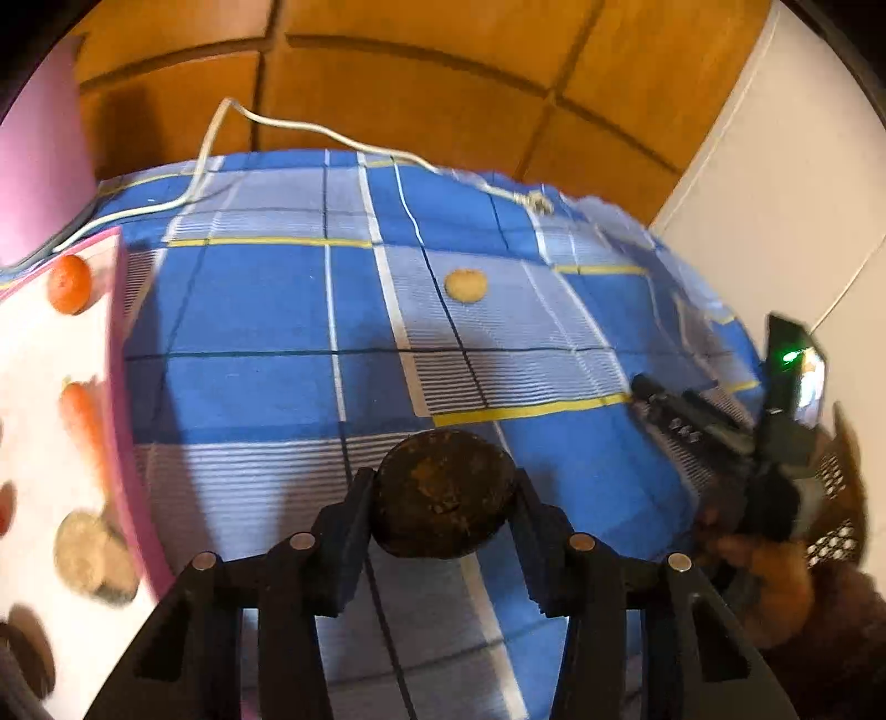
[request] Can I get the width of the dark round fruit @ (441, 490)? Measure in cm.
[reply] 4.4 cm, roughly.
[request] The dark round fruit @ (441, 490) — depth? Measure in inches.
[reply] The dark round fruit @ (441, 490) sits about 3.8 in away.
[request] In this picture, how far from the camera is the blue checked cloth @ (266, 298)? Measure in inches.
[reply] 7.2 in, roughly.
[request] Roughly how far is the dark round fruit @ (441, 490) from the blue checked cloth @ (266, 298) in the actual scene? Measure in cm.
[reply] 16.1 cm or so.
